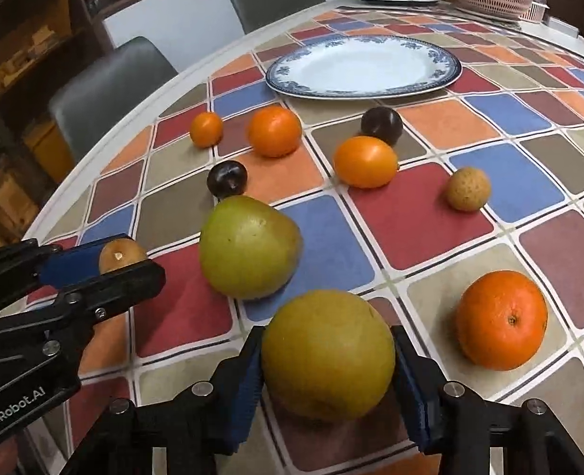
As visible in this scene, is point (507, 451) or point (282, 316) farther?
point (282, 316)

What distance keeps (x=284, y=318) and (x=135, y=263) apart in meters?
0.073

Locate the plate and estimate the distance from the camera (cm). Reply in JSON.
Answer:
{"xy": [443, 76], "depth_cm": 23.0}

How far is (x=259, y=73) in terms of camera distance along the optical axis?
346mm

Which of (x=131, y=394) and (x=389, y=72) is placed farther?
(x=389, y=72)

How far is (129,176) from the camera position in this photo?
0.880 feet

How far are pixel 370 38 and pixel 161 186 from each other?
1.088 feet

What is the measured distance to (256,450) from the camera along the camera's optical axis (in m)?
0.104

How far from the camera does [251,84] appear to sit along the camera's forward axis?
327 mm

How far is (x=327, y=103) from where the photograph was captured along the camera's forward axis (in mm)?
252

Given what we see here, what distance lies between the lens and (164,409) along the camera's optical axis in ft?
0.234

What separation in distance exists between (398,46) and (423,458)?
0.416 m

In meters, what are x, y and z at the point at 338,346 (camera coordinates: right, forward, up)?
(0.013, 0.083, -0.033)

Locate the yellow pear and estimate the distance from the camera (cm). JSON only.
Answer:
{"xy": [328, 355], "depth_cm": 8.2}

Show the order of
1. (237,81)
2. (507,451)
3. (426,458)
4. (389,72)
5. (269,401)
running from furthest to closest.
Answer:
(237,81) > (389,72) > (269,401) > (426,458) > (507,451)

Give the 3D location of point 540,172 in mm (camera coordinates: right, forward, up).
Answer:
(176, 153, 51)

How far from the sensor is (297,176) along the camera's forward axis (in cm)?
19.8

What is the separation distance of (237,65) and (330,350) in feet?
1.438

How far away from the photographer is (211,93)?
0.341 m
